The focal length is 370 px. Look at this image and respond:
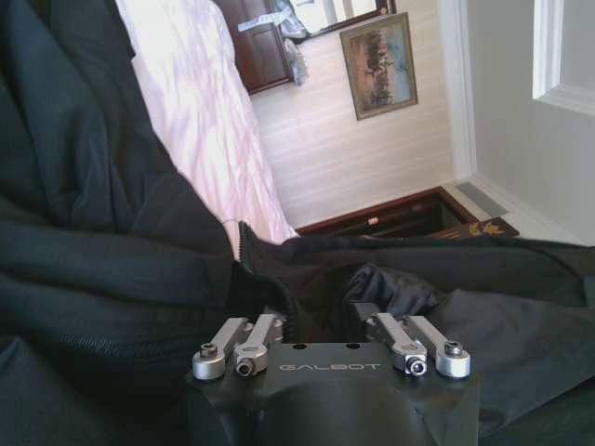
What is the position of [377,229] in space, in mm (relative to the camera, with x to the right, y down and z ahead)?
(879, 20, 4087)

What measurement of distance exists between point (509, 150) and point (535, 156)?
34.4 cm

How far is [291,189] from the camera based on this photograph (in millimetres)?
3933

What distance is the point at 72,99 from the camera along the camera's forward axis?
0.213 m

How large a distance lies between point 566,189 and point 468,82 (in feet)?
4.757

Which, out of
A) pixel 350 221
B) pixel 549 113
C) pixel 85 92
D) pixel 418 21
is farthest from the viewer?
pixel 350 221

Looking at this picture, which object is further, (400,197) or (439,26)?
(400,197)

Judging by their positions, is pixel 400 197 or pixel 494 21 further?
pixel 400 197

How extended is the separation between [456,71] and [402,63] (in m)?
0.545

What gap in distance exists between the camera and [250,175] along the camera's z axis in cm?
116.1

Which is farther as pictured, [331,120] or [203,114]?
[331,120]

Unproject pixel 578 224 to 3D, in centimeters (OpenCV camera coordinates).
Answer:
(201.5, -2.7, 261.7)

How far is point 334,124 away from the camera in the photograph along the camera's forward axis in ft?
11.946

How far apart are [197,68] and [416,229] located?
144.09 inches

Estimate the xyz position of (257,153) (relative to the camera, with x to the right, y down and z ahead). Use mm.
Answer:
(-163, -297, 1463)

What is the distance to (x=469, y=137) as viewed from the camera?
378.0cm

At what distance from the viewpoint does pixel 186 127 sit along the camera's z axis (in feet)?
1.948

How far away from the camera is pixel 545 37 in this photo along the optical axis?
2.453m

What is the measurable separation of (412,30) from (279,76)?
53.43 inches

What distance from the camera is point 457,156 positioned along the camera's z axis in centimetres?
389.7

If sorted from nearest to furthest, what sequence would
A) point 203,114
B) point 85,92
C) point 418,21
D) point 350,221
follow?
1. point 85,92
2. point 203,114
3. point 418,21
4. point 350,221

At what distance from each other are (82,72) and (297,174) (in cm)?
365.9

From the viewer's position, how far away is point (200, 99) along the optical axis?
27.51 inches
